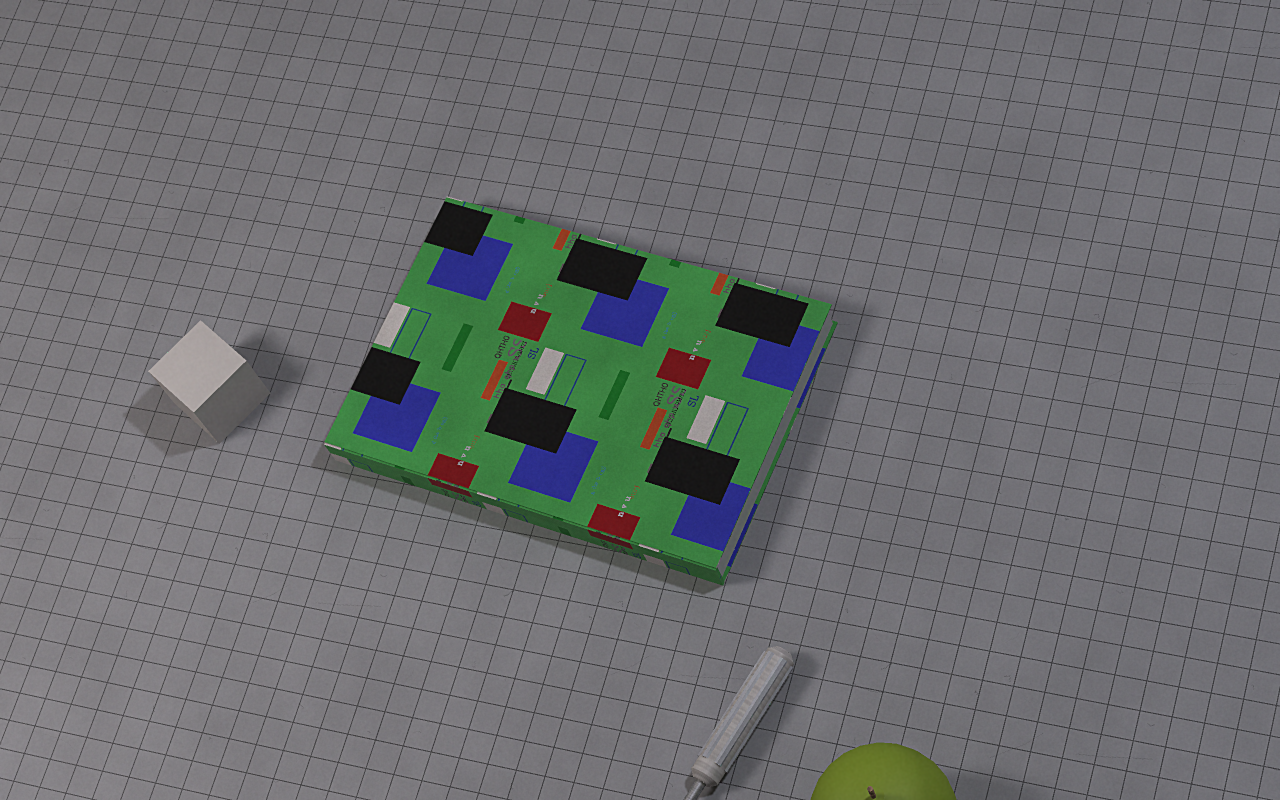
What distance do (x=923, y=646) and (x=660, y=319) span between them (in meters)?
0.22

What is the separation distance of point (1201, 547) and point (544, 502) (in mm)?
320

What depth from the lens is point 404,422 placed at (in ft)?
4.77

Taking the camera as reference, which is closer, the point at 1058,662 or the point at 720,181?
the point at 1058,662

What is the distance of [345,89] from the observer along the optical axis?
158.1 cm

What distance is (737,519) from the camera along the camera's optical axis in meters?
1.39

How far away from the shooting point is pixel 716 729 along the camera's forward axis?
4.436 feet

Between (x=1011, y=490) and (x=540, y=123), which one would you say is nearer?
(x=1011, y=490)

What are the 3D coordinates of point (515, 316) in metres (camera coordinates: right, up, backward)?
(-0.064, 0.043, -1.468)

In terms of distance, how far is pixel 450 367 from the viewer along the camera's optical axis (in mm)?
1463

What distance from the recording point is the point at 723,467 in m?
1.40

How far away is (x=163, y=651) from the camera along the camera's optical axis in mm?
1450

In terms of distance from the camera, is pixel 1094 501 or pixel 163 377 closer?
pixel 1094 501

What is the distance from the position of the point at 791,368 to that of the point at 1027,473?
128 millimetres

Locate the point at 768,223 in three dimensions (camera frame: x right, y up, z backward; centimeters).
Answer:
(6.7, 9.1, -148.3)

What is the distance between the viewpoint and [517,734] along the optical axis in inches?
54.59

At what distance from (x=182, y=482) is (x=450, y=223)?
194 millimetres
